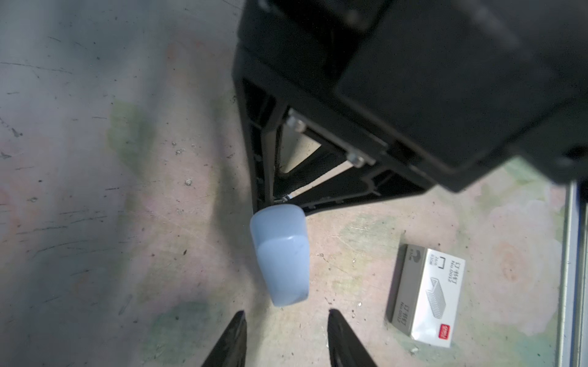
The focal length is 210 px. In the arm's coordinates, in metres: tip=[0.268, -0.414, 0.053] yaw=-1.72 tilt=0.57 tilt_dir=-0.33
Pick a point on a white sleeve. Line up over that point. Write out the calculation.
White sleeve: at (426, 295)
Where the gripper would land: (276, 289)
Gap right in the image ≈ 0.094 m
Gap up in the image ≈ -0.003 m
Image right, in the arm's axes = (cos(yaw), sin(yaw)) = (cos(-1.72), sin(-1.72)) = (-0.149, -0.989)
Image up, in the arm's axes = (-sin(yaw), cos(yaw)) = (0.989, -0.149)
Move = gap right × image right + gap up × image up = 0.094 × (-0.149, -0.989) + (-0.003) × (0.989, -0.149) = (-0.017, -0.093) m
Goal = tip + move = (0.268, -0.414) + (-0.017, -0.093) = (0.251, -0.507) m
Length of the move = √((-0.017)² + (-0.093)²) = 0.095 m
Lined up to begin with (within 0.02 m)? 0.095 ≥ 0.02, so no
